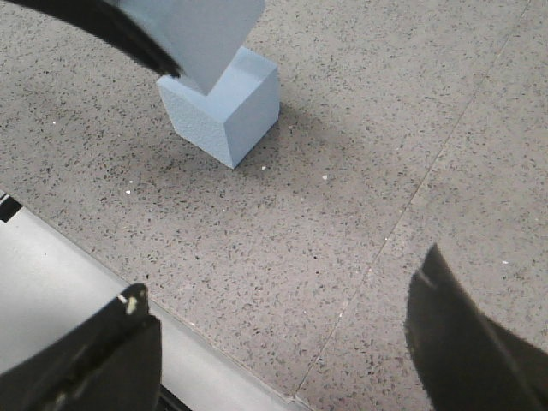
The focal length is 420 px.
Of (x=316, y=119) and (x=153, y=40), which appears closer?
(x=153, y=40)

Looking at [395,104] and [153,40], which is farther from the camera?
[395,104]

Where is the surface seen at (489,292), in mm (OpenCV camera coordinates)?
(142, 63, 277)

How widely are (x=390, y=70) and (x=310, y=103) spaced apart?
0.077 metres

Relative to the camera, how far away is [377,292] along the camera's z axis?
278 millimetres

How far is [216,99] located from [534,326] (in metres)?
0.248

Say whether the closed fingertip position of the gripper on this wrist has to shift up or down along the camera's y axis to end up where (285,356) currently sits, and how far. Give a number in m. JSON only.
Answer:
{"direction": "down", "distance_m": 0.067}

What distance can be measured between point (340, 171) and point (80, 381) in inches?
10.39

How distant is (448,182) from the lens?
31.4 cm

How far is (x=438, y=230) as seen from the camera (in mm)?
297

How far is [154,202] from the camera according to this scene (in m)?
0.312

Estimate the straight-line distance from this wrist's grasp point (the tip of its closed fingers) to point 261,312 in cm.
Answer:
16.4

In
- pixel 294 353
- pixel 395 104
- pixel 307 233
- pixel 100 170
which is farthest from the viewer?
pixel 395 104

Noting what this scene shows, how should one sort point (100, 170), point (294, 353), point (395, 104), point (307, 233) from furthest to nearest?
point (395, 104) > point (100, 170) > point (307, 233) > point (294, 353)

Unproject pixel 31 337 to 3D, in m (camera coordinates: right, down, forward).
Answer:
(-0.156, 0.092, 0.277)

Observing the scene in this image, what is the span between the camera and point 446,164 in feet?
1.053

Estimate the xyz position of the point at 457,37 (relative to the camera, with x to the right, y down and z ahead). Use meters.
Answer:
(0.167, -0.142, 0.381)

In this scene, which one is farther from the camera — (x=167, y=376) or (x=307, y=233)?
(x=307, y=233)

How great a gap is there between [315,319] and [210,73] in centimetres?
16.4

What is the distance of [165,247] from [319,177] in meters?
0.123

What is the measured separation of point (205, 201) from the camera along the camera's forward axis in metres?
0.311

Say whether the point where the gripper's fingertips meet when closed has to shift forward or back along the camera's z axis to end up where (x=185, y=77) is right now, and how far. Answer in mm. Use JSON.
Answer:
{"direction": "forward", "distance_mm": 104}

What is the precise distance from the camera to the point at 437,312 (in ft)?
0.311

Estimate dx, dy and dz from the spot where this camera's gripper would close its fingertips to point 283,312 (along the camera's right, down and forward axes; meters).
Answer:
(0.005, 0.044, 0.157)

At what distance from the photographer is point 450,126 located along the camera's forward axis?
13.26 inches

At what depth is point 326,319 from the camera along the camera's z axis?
27.1cm

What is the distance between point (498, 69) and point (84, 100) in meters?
0.352
